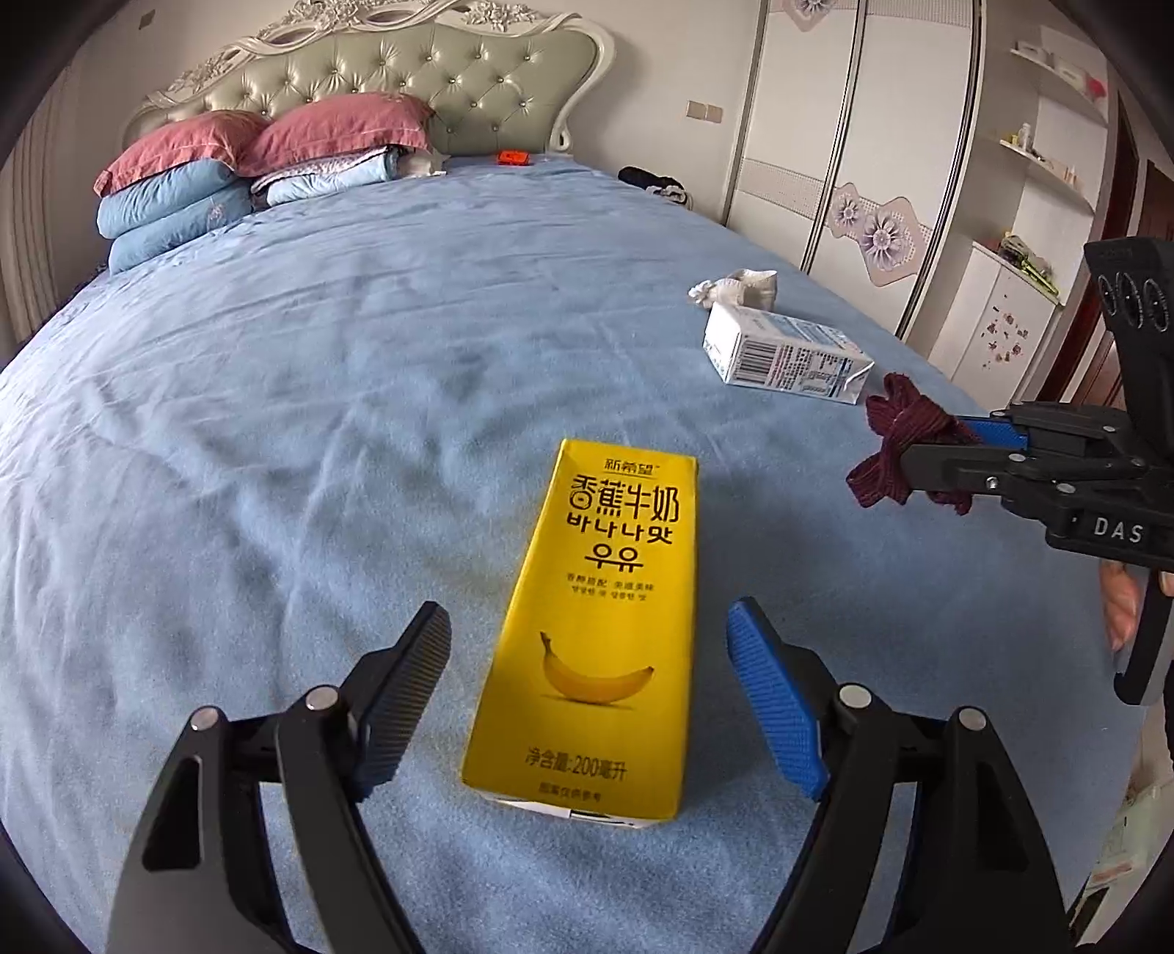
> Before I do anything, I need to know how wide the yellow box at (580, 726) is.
5 centimetres
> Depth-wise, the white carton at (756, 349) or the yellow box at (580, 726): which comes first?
the yellow box
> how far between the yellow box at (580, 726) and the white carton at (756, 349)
24 centimetres
